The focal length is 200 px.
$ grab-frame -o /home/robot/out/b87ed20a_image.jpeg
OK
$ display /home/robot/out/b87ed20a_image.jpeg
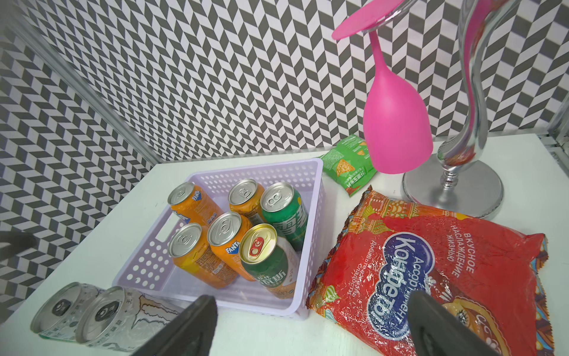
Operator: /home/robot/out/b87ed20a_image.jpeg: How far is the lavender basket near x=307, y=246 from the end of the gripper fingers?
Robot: About 18.0 centimeters
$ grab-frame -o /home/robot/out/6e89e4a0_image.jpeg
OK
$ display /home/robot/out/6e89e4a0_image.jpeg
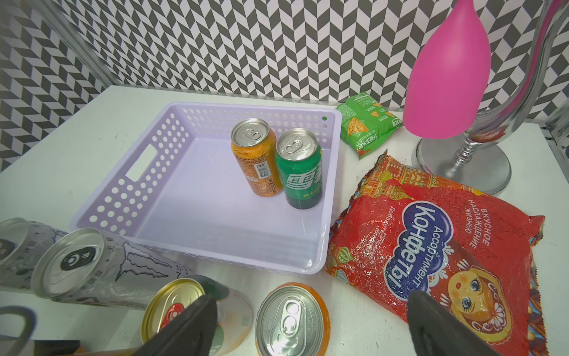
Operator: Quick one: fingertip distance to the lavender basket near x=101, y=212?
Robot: About 36.3 centimeters
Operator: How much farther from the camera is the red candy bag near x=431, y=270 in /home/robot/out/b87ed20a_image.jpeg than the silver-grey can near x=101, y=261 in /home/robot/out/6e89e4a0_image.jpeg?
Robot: 7.6 centimeters
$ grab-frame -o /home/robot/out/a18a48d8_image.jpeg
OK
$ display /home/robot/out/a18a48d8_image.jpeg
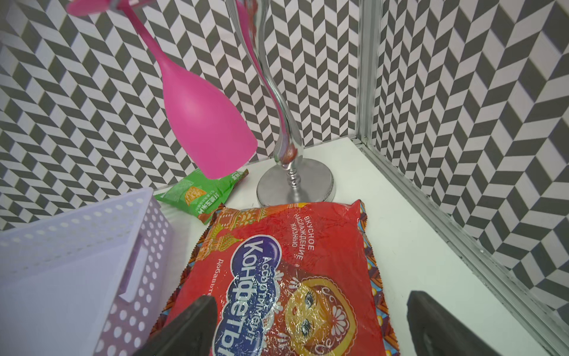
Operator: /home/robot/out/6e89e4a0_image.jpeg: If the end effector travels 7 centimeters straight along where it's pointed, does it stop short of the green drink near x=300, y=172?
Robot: Yes
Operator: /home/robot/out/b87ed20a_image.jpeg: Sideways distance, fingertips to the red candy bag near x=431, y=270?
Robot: Right: 15.9 centimeters
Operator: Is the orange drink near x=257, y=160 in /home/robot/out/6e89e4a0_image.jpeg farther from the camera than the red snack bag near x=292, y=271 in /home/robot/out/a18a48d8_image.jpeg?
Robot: Yes
